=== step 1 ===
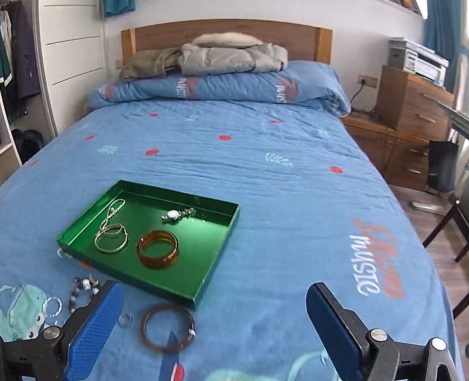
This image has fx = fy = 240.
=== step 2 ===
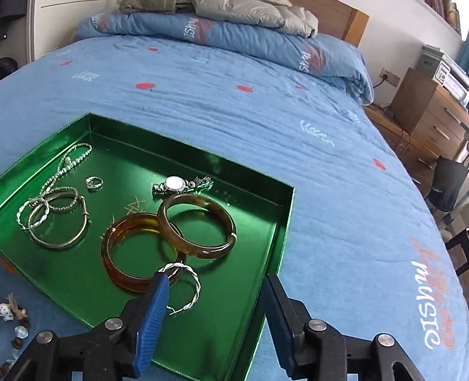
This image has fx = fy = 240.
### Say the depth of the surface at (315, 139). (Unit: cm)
48.3 cm.

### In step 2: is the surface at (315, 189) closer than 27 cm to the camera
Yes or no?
No.

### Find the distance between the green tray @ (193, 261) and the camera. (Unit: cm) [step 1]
38.7 cm.

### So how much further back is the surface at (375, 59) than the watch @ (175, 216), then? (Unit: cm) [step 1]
96.7 cm.

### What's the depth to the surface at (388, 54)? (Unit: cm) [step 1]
137.3 cm.

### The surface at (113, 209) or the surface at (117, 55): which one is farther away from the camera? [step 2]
The surface at (117, 55).

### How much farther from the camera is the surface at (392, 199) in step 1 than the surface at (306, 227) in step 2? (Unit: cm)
30.6 cm.

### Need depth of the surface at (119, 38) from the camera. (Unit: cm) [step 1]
154.2 cm.

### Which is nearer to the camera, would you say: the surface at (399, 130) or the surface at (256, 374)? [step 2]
The surface at (256, 374).

